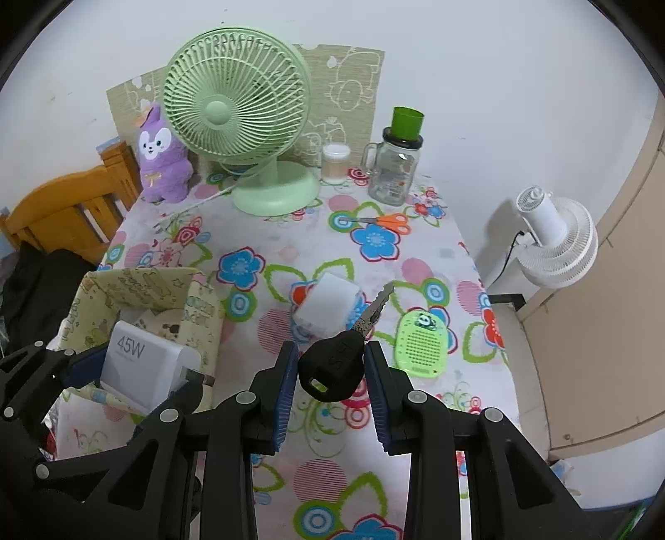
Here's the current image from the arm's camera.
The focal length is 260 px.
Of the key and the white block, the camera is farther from the white block.
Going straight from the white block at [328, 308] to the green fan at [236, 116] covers 10.3 inches.
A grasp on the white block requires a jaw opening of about 2.2 inches.
